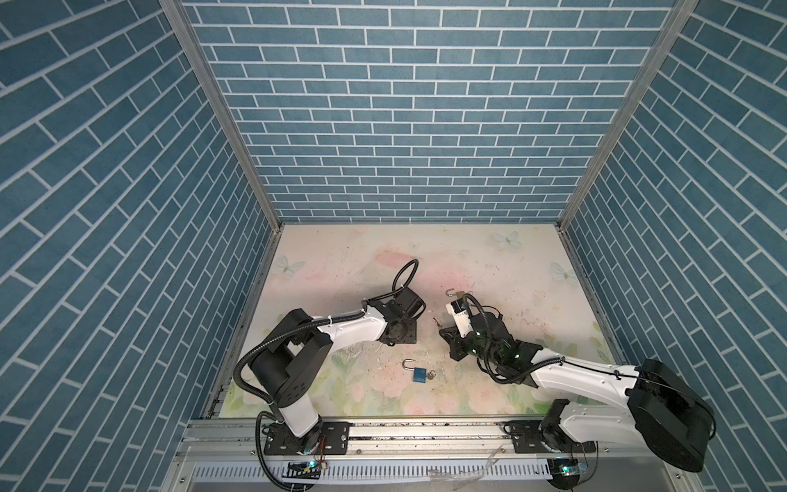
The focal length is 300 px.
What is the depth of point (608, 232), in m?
1.004
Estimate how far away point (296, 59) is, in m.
0.809
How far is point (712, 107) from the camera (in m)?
0.667
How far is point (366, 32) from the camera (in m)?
0.758
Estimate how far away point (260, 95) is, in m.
0.882
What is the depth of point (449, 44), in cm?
77.8
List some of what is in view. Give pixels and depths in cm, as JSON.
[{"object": "blue padlock", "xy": [419, 374], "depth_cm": 84.8}, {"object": "aluminium rail base", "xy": [207, 454], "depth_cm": 73.4}]
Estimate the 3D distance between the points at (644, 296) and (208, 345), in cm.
123.5
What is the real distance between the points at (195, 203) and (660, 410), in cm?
105.9
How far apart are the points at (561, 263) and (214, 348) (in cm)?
118.9
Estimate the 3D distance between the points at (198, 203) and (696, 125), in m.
1.249
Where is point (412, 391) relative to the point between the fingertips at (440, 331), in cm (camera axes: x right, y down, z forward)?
-7.9, 15.9, -1.8
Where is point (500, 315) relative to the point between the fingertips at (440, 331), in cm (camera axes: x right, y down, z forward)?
13.1, -7.1, -12.1
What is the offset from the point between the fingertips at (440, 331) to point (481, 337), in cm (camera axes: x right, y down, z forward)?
7.0, -3.7, -18.6
